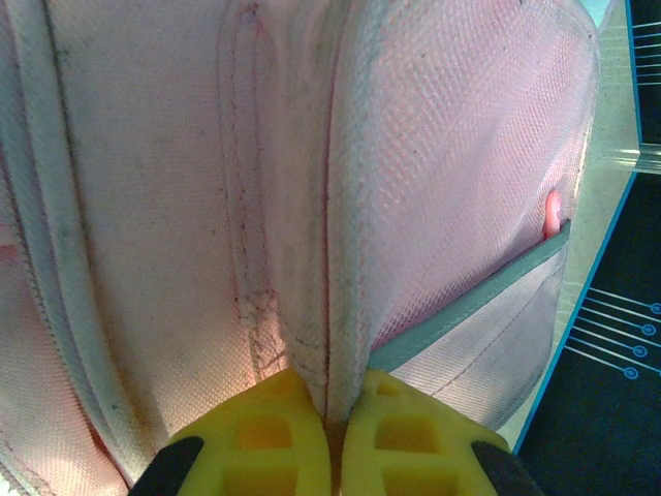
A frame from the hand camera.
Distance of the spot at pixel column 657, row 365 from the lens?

Approx. 60.4 centimetres.

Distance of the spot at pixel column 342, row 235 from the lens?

Approx. 7.0 centimetres.

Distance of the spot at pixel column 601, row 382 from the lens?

Approx. 63.6 centimetres.

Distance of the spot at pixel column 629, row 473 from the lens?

Approx. 57.7 centimetres.

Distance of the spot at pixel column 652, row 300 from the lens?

Approx. 63.8 centimetres.

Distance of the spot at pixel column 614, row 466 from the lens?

Approx. 58.9 centimetres.

